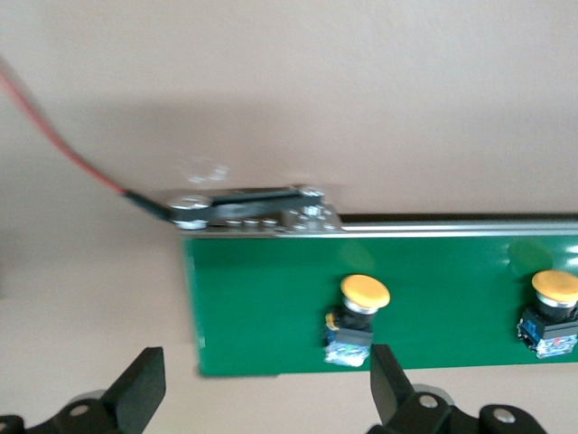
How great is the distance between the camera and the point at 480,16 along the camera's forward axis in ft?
0.959

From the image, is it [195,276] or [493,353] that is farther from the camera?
[493,353]

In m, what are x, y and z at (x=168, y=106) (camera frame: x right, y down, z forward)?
(-0.108, -0.100, 0.305)

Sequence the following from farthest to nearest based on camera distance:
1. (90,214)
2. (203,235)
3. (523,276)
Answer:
(90,214) > (523,276) > (203,235)

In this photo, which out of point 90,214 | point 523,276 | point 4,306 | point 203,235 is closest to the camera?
point 203,235

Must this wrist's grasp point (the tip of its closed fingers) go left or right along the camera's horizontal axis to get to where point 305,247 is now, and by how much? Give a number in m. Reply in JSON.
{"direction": "right", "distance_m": 0.022}

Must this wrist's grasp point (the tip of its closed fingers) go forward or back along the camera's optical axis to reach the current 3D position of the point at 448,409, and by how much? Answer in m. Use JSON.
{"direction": "back", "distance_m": 0.063}

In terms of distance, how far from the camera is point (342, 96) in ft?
1.021

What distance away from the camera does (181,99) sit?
303mm

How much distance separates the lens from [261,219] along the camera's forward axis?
29.5 cm

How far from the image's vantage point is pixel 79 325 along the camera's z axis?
0.389 meters

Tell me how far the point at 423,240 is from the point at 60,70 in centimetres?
33.4

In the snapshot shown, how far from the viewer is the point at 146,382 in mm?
130

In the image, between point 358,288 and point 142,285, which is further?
point 142,285

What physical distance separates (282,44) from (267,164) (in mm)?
103

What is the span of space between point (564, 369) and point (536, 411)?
0.082 metres

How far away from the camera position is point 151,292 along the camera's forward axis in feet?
1.242

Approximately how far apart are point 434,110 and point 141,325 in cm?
38.1

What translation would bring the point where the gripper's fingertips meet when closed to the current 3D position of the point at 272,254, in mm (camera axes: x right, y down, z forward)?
(-6, -34, 126)

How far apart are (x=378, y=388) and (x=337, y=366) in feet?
0.720

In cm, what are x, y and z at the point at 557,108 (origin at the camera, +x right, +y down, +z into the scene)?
(25.1, -10.6, 32.7)

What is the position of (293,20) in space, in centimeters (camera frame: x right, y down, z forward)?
(0.2, -16.4, 28.5)

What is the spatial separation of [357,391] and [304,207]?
0.955ft

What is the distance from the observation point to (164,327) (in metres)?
0.399

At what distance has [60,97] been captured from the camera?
11.67 inches

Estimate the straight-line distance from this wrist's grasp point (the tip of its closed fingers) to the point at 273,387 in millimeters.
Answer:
321

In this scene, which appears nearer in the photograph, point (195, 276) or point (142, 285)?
point (195, 276)
